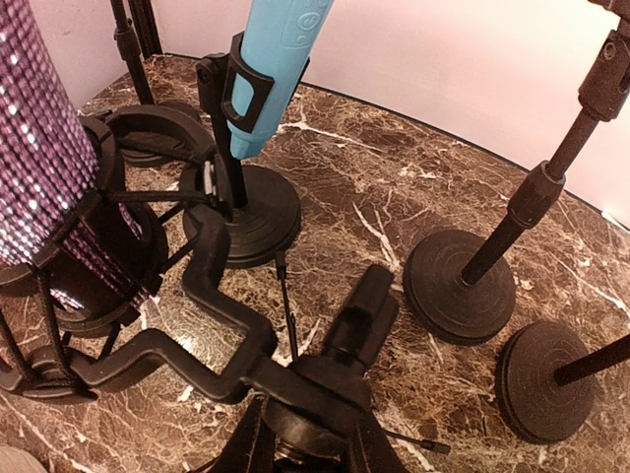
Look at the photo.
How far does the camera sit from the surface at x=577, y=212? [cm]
33.8 centimeters
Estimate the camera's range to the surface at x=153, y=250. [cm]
9.2 centimeters
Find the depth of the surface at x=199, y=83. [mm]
191 millimeters
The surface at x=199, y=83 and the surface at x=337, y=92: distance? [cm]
31.8 centimeters
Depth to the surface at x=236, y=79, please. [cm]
15.7 centimeters
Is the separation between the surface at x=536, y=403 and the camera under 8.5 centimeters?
no
